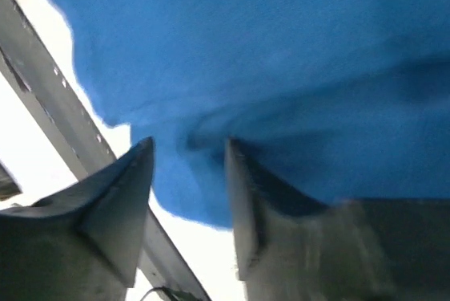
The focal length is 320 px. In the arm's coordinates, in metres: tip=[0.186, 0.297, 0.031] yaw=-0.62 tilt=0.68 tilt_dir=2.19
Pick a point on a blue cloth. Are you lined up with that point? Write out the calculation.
Blue cloth: at (291, 35)
Spot straight below the gripper: (201, 134)
Gap right in the picture ≈ 0.035 m
Gap up in the picture ≈ 0.062 m
Picture right, in the arm's axes = (cos(yaw), sin(yaw)) = (cos(-0.62), sin(-0.62)) = (0.814, -0.581)
Picture up, in the arm's axes = (-sin(yaw), cos(yaw)) = (0.581, 0.814)
Move = gap right · picture right + gap up · picture up = 0.035 · (0.814, -0.581) + 0.062 · (0.581, 0.814) = (0.065, 0.030) m
New position = tip + move = (0.186, 0.297) + (0.065, 0.030) = (0.251, 0.327) m
Length of the move = √(0.065² + 0.030²) = 0.072 m
Lined up (within 0.02 m)? 0.072 ≥ 0.02, so no
